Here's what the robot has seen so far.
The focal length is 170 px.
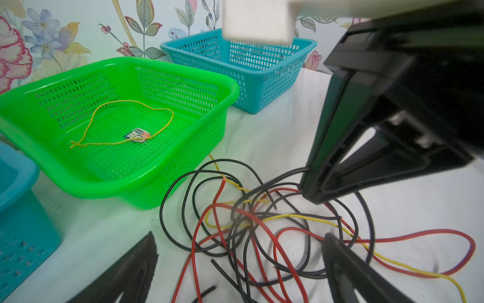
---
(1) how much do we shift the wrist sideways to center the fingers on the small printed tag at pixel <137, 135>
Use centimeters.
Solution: Left 20.6 centimetres.
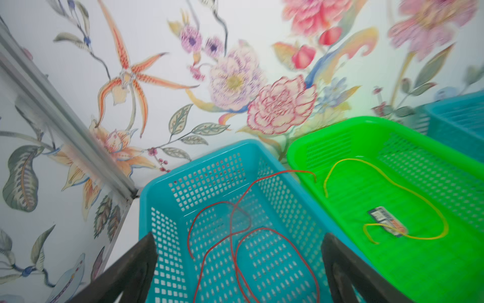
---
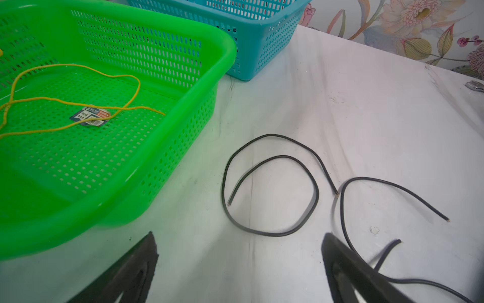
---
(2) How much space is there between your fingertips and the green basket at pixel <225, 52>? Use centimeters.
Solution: Around 17.5 centimetres.
